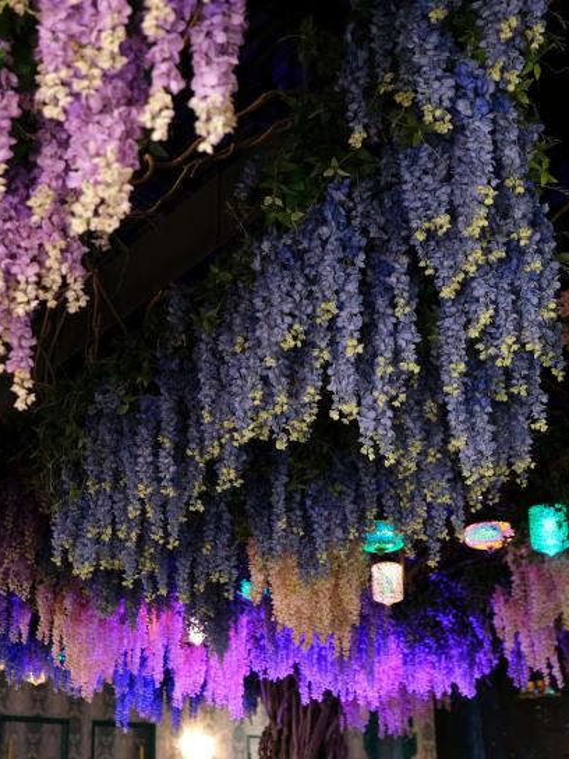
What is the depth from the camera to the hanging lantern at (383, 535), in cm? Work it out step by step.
Edges: (363, 538), (404, 538)
Real size across the line of sight ~ 25.7 cm
Size in pixels = 404 - 363 = 41 px
Focal length ~ 950 px
Distance = focal length * real size / size in pixels = 950 * 25.7 / 41 = 595.5 cm
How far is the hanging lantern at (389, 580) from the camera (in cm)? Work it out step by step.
Edges: (387, 560), (387, 606)
Real size across the line of sight ~ 33.3 cm
Size in pixels = 606 - 560 = 46 px
Distance = focal length * real size / size in pixels = 950 * 33.3 / 46 = 687.7 cm
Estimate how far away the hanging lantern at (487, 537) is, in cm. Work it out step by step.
Edges: (461, 534), (514, 534)
Real size across the line of sight ~ 34.2 cm
Size in pixels = 514 - 461 = 53 px
Distance = focal length * real size / size in pixels = 950 * 34.2 / 53 = 613.0 cm
